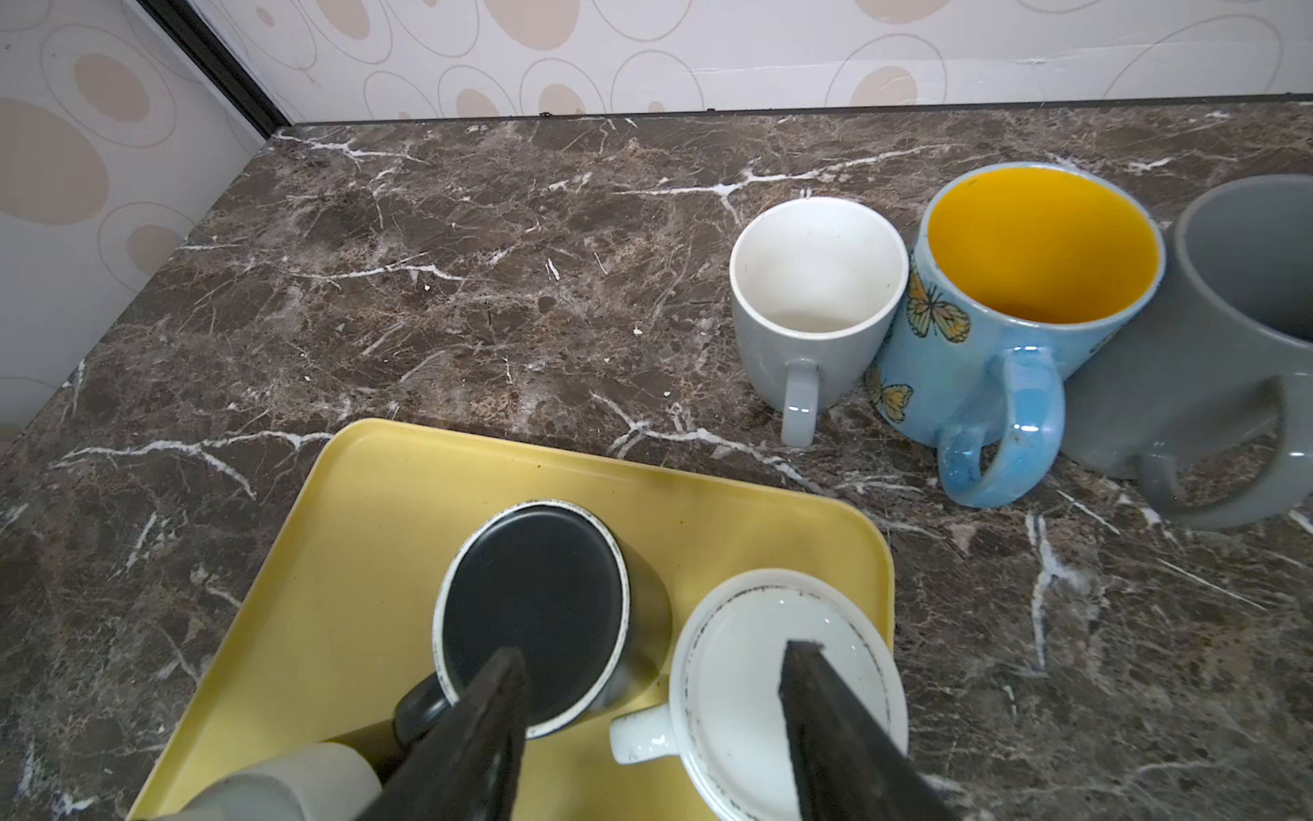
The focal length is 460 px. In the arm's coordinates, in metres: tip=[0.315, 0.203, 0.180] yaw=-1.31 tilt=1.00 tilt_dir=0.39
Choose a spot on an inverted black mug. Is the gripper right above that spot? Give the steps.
Inverted black mug: pixel (532, 604)
Spot straight below the gripper: (697, 675)
Error right in the picture ≈ -0.061 m
Error up in the picture ≈ 0.023 m
Picture right, in the arm's axes = (cos(yaw), sin(yaw)) = (cos(-1.31), sin(-1.31)) = (0.258, -0.966)
Picture up, in the arm's axes = (-sin(yaw), cos(yaw)) = (0.966, 0.258)
Move = error right * picture right + error up * picture up = -0.061 * (0.258, -0.966) + 0.023 * (0.966, 0.258) = (0.006, 0.065) m
Target = tip + move = (0.315, 0.203) + (0.006, 0.065) = (0.321, 0.268) m
Length of the move = sqrt(0.006^2 + 0.065^2) = 0.065 m
Lined up (within 0.02 m)? 0.065 >= 0.02, so no
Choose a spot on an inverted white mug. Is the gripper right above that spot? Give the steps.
Inverted white mug: pixel (732, 676)
Spot straight below the gripper: (697, 675)
Error right in the picture ≈ 0.013 m
Error up in the picture ≈ 0.000 m
Picture right, in the arm's axes = (cos(yaw), sin(yaw)) = (cos(-1.31), sin(-1.31)) = (0.258, -0.966)
Picture up, in the arm's axes = (-sin(yaw), cos(yaw)) = (0.966, 0.258)
Move = error right * picture right + error up * picture up = 0.013 * (0.258, -0.966) + 0.000 * (0.966, 0.258) = (0.003, -0.013) m
Target = tip + move = (0.315, 0.203) + (0.003, -0.013) = (0.318, 0.190) m
Length of the move = sqrt(0.003^2 + (-0.013)^2) = 0.013 m
Lined up (within 0.02 m)? 0.013 < 0.02, so yes
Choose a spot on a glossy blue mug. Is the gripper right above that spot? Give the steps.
Glossy blue mug: pixel (944, 334)
Spot straight below the gripper: (697, 675)
Error right in the picture ≈ 0.114 m
Error up in the picture ≈ 0.119 m
Picture right, in the arm's axes = (cos(yaw), sin(yaw)) = (cos(-1.31), sin(-1.31)) = (0.258, -0.966)
Picture up, in the arm's axes = (-sin(yaw), cos(yaw)) = (0.966, 0.258)
Move = error right * picture right + error up * picture up = 0.114 * (0.258, -0.966) + 0.119 * (0.966, 0.258) = (0.144, -0.079) m
Target = tip + move = (0.315, 0.203) + (0.144, -0.079) = (0.459, 0.124) m
Length of the move = sqrt(0.144^2 + (-0.079)^2) = 0.164 m
Lined up (within 0.02 m)? 0.164 >= 0.02, so no
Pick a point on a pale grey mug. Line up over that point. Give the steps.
Pale grey mug: pixel (809, 341)
Spot straight below the gripper: (697, 675)
Error right in the picture ≈ 0.058 m
Error up in the picture ≈ 0.119 m
Picture right, in the arm's axes = (cos(yaw), sin(yaw)) = (cos(-1.31), sin(-1.31)) = (0.258, -0.966)
Picture up, in the arm's axes = (-sin(yaw), cos(yaw)) = (0.966, 0.258)
Move = error right * picture right + error up * picture up = 0.058 * (0.258, -0.966) + 0.119 * (0.966, 0.258) = (0.130, -0.025) m
Target = tip + move = (0.315, 0.203) + (0.130, -0.025) = (0.445, 0.178) m
Length of the move = sqrt(0.130^2 + (-0.025)^2) = 0.132 m
Already lined up (within 0.02 m)? 0.132 >= 0.02, so no
